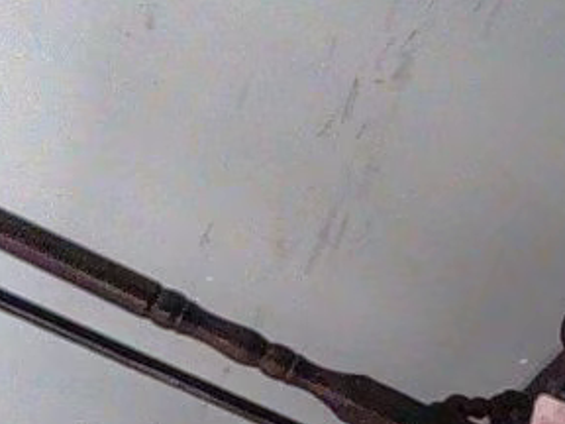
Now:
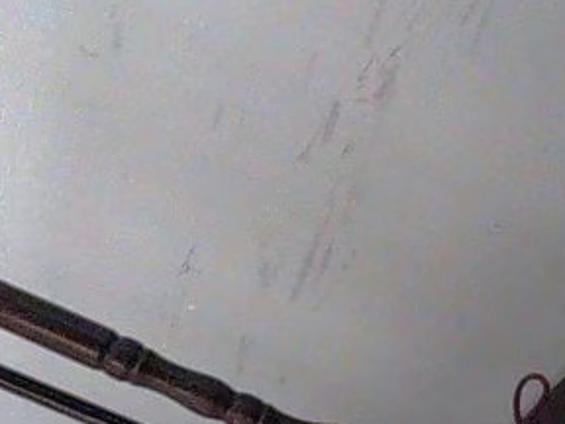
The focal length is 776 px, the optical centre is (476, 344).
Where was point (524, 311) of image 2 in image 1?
[528, 284]
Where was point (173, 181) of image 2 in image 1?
[198, 156]
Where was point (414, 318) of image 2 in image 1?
[423, 291]
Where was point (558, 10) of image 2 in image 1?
out of view
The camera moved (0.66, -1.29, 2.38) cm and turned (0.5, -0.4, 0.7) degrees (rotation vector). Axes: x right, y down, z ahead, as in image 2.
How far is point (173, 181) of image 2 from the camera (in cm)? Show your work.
Same point in image 1: (198, 156)
Lens distortion: small
With the camera's turn undone = (198, 156) rotated by (-0.5, 0.4, -0.7) degrees = (202, 167)
Disparity in x = 202 - 173 = 29 px
Pixels from centre = 202 - 476 = -274 px
Depth = (focal length · move right - pixels from centre · move ahead) / disparity = (776 · 0.66 - (-274) · 2.38) / 29 = (512.16 - (-652.12)) / 29 = 1164.28 / 29 = 40.1 cm
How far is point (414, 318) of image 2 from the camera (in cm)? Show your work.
Same point in image 1: (423, 291)
Lens distortion: small
With the camera's turn undone = (423, 291) rotated by (-0.5, 0.4, -0.7) degrees = (428, 298)
Disparity in y = 298 - 318 = -20 px
Pixels from centre = 298 - 344 = -46 px
Depth = (focal length · move down - pixels from centre · move ahead) / disparity = (776 · (-1.29) - (-46) · 2.38) / (-20) = (-1001.04 - (-109.48)) / (-20) = -891.56 / (-20) = 44.6 cm
